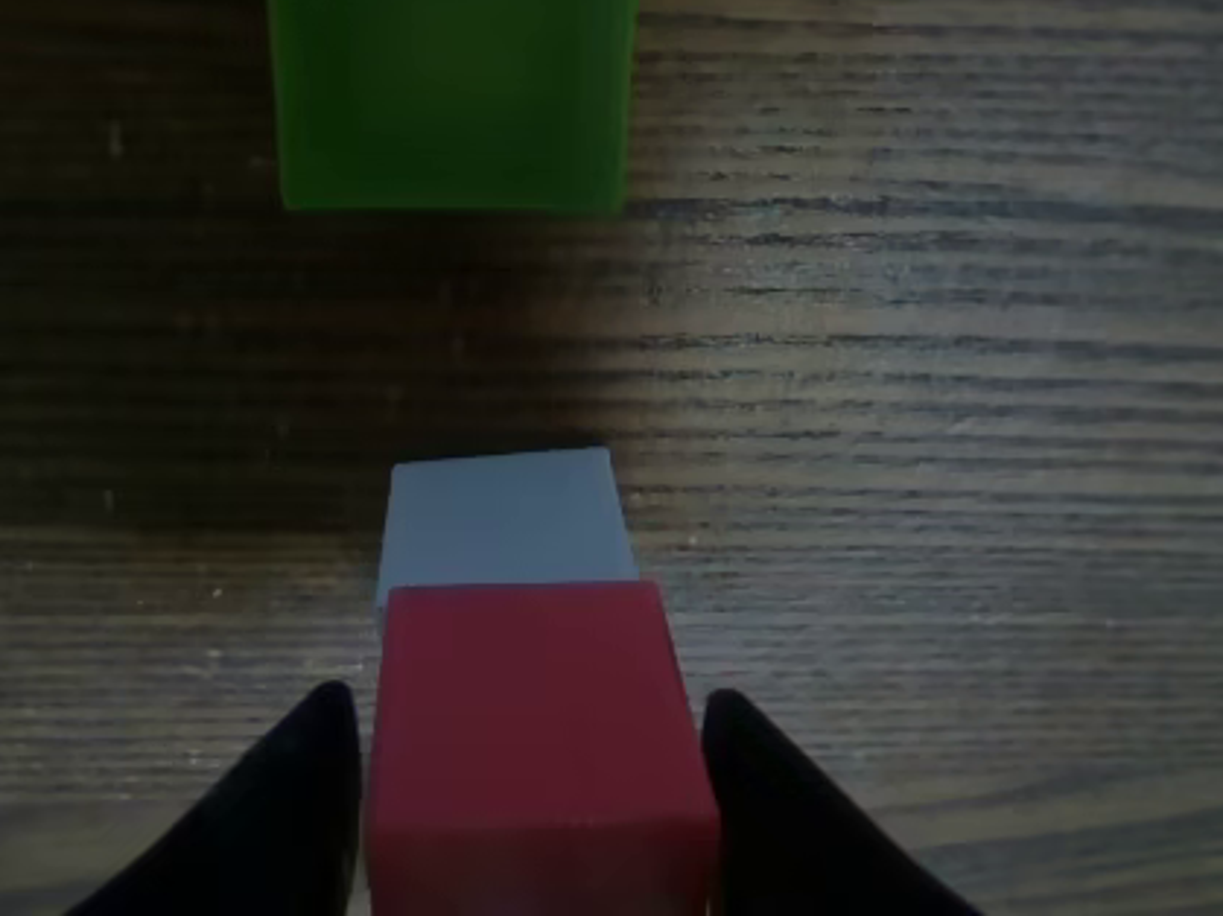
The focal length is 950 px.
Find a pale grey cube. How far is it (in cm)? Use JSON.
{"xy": [503, 523], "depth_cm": 10.2}
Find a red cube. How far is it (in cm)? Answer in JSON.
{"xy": [541, 765], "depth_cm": 7.2}
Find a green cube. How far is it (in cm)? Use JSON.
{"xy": [448, 30], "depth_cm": 6.6}
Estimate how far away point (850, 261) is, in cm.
10.4
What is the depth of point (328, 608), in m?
0.121
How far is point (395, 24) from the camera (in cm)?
6.6
